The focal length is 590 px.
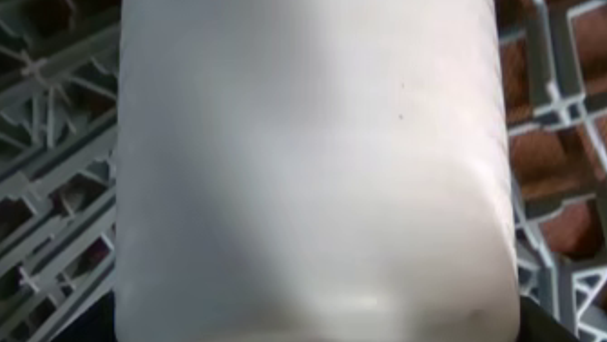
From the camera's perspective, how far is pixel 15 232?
36.2 cm

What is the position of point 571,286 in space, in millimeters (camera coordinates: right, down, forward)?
(117, 50, 260)

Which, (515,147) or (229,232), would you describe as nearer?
(229,232)

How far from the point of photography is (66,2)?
27.2cm

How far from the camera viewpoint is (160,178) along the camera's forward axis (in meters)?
0.087

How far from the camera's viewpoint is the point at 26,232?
35.7 cm

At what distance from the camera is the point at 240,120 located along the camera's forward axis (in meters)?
0.083

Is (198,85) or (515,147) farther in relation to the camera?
(515,147)

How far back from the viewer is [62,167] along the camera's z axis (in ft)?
0.794

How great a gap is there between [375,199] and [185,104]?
0.031 meters

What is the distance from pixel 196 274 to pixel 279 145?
2.0cm

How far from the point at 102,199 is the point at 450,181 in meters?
0.255

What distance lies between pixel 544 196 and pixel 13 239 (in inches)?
11.68

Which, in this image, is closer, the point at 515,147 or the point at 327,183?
the point at 327,183

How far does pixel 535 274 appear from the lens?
0.267 m

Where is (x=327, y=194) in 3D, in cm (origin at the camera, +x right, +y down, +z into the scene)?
(0.3, 0.3, 7.9)

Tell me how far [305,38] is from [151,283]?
41mm

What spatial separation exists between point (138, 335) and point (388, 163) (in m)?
0.042

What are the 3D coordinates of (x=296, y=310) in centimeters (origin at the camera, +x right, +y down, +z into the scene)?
(-0.1, 1.7, 7.5)

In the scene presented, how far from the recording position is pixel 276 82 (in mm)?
83

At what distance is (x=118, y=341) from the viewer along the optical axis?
0.271ft
